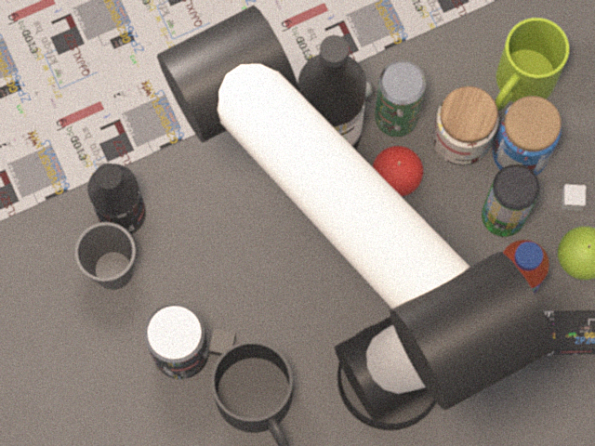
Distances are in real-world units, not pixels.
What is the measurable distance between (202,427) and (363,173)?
62.8 cm

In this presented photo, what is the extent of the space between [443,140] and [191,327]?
37.2cm

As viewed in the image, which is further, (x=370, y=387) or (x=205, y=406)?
(x=205, y=406)

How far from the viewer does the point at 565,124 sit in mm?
2162

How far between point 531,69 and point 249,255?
1.345 feet

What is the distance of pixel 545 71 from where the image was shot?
2174 mm

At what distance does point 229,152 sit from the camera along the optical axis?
2154 mm

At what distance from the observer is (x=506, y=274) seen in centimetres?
142.9

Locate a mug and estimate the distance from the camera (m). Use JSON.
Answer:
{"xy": [531, 57], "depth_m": 2.179}

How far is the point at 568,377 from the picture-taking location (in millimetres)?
2087

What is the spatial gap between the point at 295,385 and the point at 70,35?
1287mm

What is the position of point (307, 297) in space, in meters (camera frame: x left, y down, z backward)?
(-0.011, 0.088, -2.110)

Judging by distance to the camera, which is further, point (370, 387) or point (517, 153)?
point (517, 153)

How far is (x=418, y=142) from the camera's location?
2.157 metres

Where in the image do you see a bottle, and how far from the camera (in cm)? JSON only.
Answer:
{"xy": [117, 197], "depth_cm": 200.2}

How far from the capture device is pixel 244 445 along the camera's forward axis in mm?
2067

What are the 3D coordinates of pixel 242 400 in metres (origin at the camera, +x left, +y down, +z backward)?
(0.064, 0.205, -2.076)

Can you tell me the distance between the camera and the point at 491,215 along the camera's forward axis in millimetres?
2067

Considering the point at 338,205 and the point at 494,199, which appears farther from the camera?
the point at 494,199
